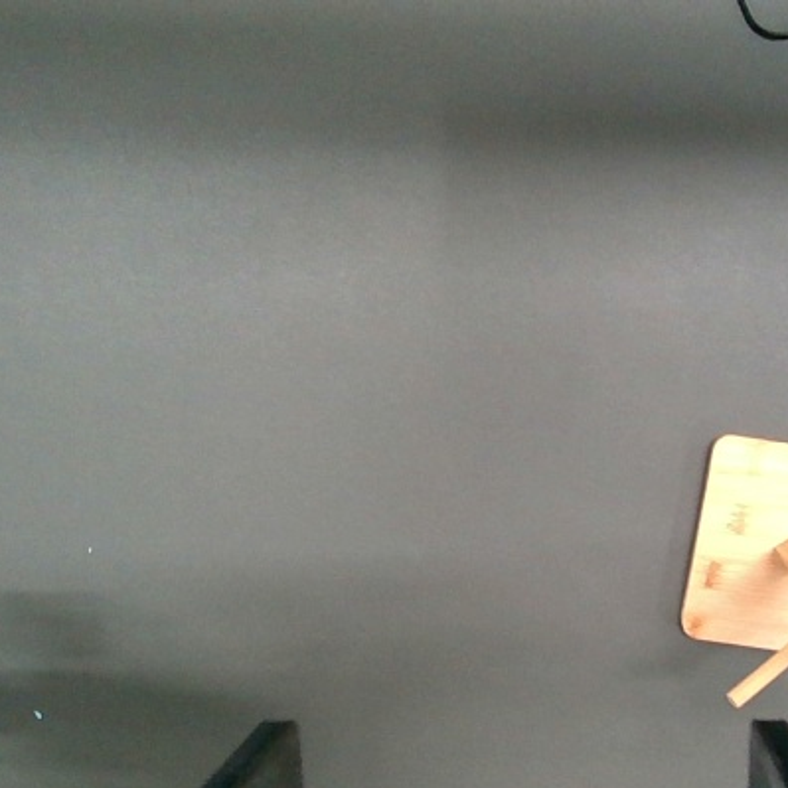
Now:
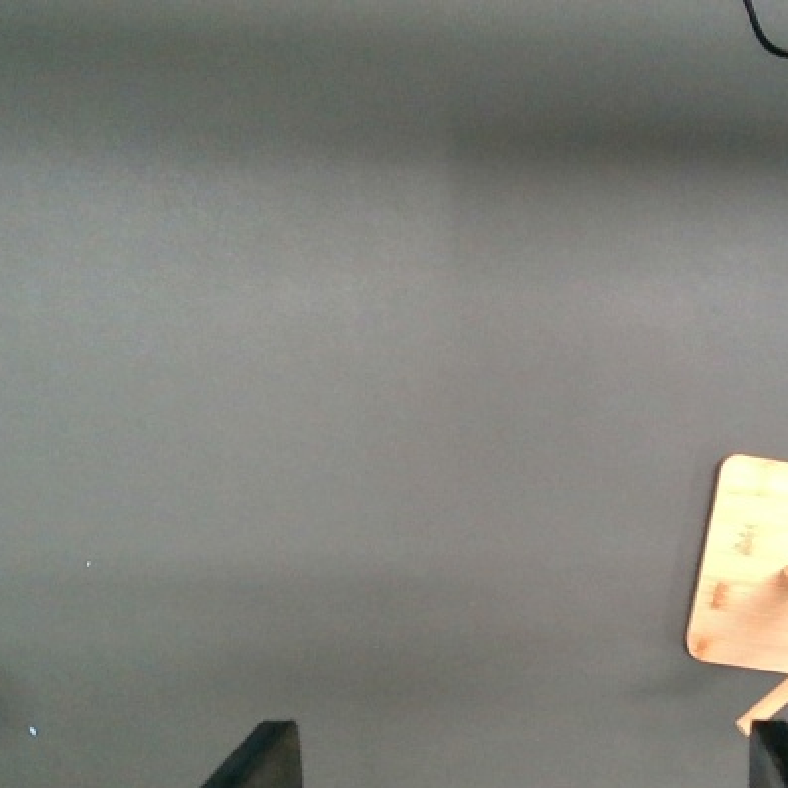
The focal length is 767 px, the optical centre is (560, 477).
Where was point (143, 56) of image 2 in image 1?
[136, 45]
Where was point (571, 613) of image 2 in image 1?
[567, 593]
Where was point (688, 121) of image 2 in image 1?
[677, 104]
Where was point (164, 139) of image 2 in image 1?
[158, 128]
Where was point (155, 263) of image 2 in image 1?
[151, 252]
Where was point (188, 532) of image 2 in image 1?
[188, 517]
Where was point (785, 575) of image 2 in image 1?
[777, 554]
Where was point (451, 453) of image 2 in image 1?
[446, 436]
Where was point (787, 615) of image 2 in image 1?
[779, 593]
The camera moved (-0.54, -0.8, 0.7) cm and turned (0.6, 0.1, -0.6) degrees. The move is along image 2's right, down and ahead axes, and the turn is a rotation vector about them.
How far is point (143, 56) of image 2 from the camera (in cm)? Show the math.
In image 1: (136, 45)
Lens distortion: small
With the camera's turn undone = (136, 45) rotated by (-0.6, -0.1, 0.6) degrees = (141, 51)
Parallax in y = 51 - 56 = -5 px, too small to triangulate
Estimated depth ≈ 54.6 cm
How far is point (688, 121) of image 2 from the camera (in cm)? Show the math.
In image 1: (677, 104)
Lens distortion: small
With the camera's turn undone = (677, 104) rotated by (-0.6, -0.1, 0.6) degrees = (679, 115)
Parallax in x = 679 - 688 = -9 px, too small to triangulate
Estimated depth ≈ 54.3 cm
